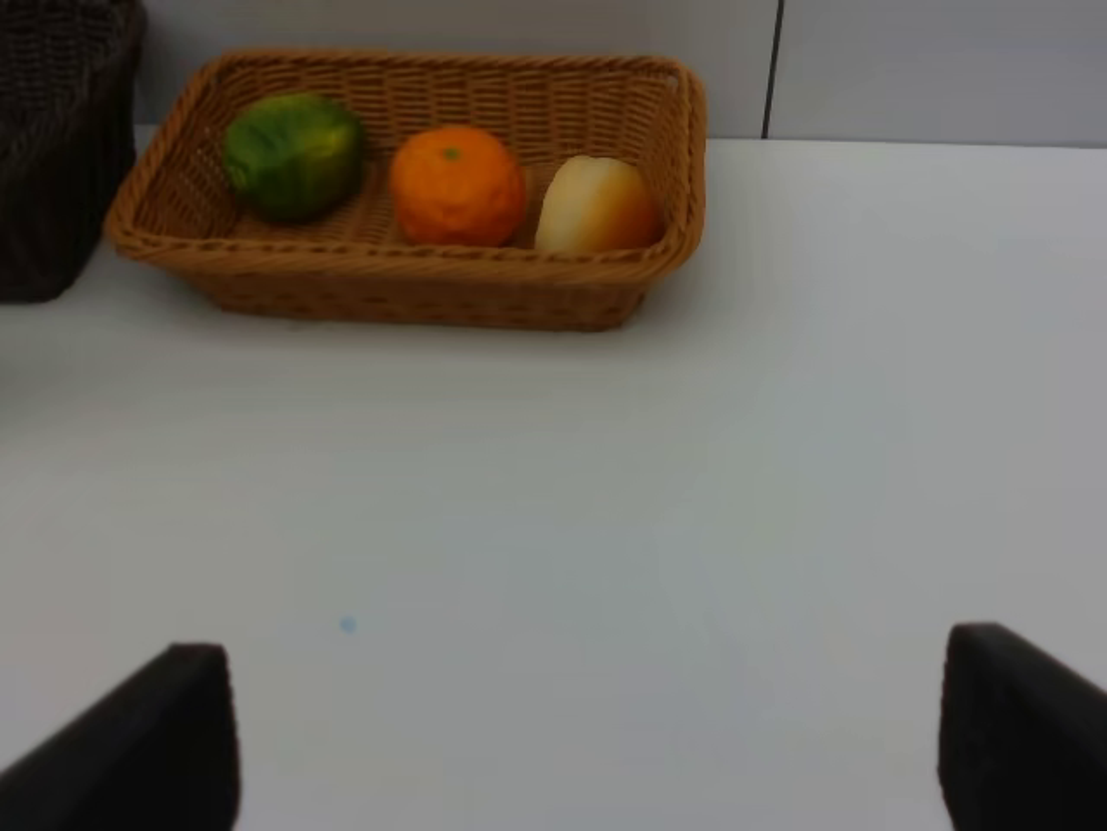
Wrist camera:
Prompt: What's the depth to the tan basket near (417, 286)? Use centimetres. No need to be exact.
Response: 52

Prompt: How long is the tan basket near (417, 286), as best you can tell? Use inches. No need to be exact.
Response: 12

